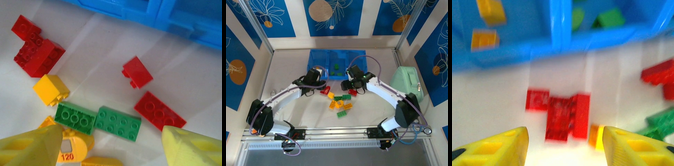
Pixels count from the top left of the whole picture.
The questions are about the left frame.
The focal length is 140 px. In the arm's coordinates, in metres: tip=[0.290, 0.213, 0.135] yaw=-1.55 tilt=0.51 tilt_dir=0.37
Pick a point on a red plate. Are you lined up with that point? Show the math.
Red plate: pixel (160, 111)
Where the gripper would land: (126, 105)
Offset right in the image ~ 0.046 m
Offset up in the image ~ -0.003 m
Image right, in the arm's axes = (cos(yaw), sin(yaw)) = (cos(-1.55), sin(-1.55)) = (0.021, -1.000)
Image up, in the arm's axes = (-sin(yaw), cos(yaw)) = (1.000, 0.021)
Move = offset right * image right + offset up * image up = 0.046 * (0.021, -1.000) + (-0.003) * (1.000, 0.021) = (-0.002, -0.046) m
Target = tip + move = (0.290, 0.213) + (-0.002, -0.046) = (0.288, 0.167) m
Length of the move = sqrt((-0.002)**2 + (-0.046)**2) = 0.046 m
Lined up (within 0.02 m)? 0.046 >= 0.02, so no
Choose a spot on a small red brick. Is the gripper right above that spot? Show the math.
Small red brick: pixel (137, 72)
Where the gripper would land: (126, 105)
Offset right in the image ~ 0.016 m
Offset up in the image ~ 0.046 m
Image right, in the arm's axes = (cos(yaw), sin(yaw)) = (cos(-1.55), sin(-1.55)) = (0.021, -1.000)
Image up, in the arm's axes = (-sin(yaw), cos(yaw)) = (1.000, 0.021)
Move = offset right * image right + offset up * image up = 0.016 * (0.021, -1.000) + 0.046 * (1.000, 0.021) = (0.046, -0.015) m
Target = tip + move = (0.290, 0.213) + (0.046, -0.015) = (0.336, 0.198) m
Length of the move = sqrt(0.046**2 + (-0.015)**2) = 0.048 m
Lined up (within 0.02 m)? 0.048 >= 0.02, so no
